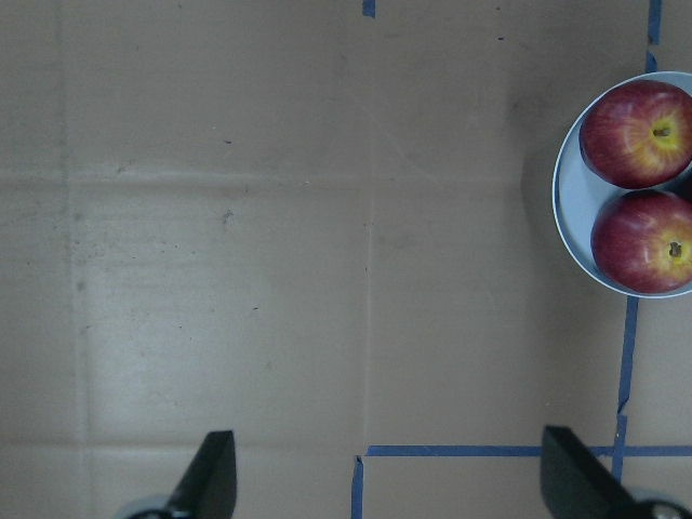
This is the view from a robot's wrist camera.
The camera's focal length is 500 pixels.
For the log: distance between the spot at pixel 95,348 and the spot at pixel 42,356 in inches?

1.8

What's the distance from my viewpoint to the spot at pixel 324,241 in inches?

16.7

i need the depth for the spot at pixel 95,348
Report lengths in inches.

16.9

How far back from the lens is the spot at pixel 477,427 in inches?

17.6

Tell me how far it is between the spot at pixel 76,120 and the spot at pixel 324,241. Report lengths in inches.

8.9

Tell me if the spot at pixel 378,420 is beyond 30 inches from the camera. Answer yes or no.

no

